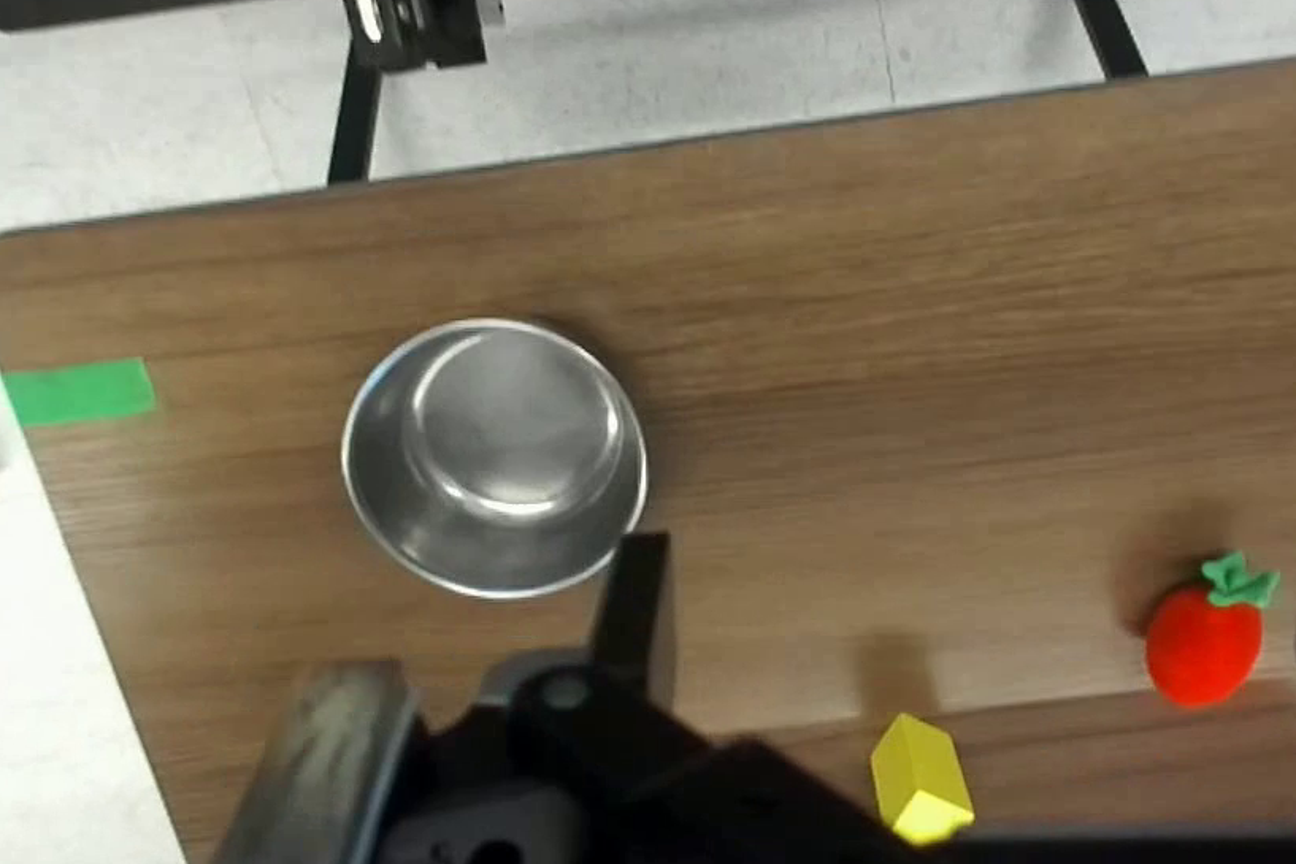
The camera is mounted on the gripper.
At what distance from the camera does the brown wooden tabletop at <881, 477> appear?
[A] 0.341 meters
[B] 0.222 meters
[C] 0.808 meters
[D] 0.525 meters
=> D
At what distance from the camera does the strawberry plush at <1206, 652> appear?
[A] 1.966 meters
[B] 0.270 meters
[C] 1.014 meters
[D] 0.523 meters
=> D
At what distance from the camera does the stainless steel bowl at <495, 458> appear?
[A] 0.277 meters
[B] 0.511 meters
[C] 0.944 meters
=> B
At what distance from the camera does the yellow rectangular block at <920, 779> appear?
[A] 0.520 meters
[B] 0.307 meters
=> A
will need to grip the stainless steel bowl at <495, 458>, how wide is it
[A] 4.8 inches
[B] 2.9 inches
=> A
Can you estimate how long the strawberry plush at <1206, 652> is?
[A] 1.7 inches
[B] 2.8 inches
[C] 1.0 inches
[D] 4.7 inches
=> B
